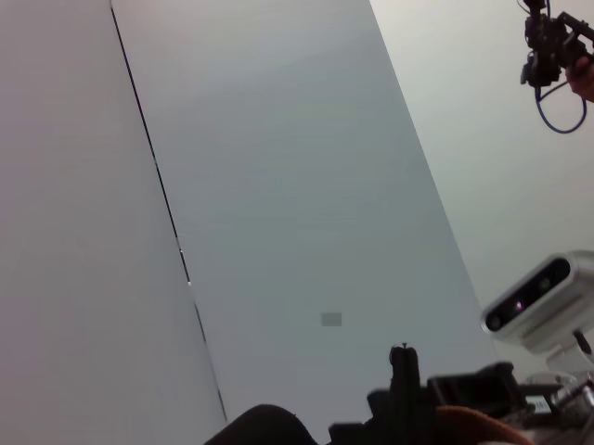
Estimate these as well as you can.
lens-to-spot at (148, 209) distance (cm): 89.9
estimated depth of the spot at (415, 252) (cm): 85.3
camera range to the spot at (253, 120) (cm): 93.5
